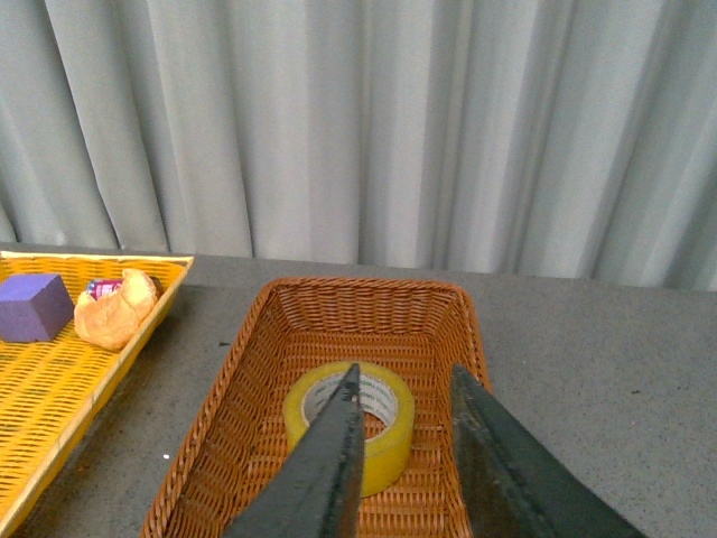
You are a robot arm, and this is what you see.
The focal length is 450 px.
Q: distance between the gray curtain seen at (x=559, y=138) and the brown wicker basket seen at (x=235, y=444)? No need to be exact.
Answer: 56 centimetres
